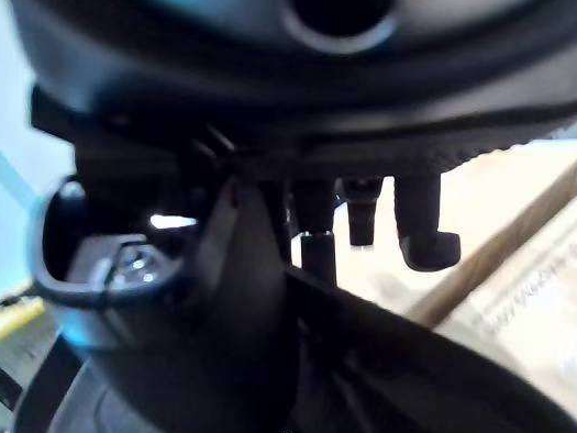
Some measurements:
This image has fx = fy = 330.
Question: Which of point (x=455, y=424) or point (x=436, y=223) is the shorter distance from the camera?
Options: point (x=436, y=223) | point (x=455, y=424)
Answer: point (x=455, y=424)

Question: Estimate the distance between the camera and point (x=114, y=432).
Options: 4.0 centimetres | 7.2 centimetres | 23.5 centimetres | 13.0 centimetres
Answer: 13.0 centimetres

Question: At what distance from the camera does point (x=314, y=398) appear?
Options: 11.1 centimetres | 7.2 centimetres
Answer: 7.2 centimetres

Question: What's the depth of point (x=383, y=87) in this frame?
Options: 5.2 centimetres | 2.8 centimetres
Answer: 5.2 centimetres

Question: depth from camera for point (x=237, y=280)
Options: 13.2 centimetres | 6.2 centimetres
Answer: 6.2 centimetres

Question: Depth of point (x=381, y=401) from the viewer?
Options: 12.5 centimetres | 6.7 centimetres
Answer: 6.7 centimetres

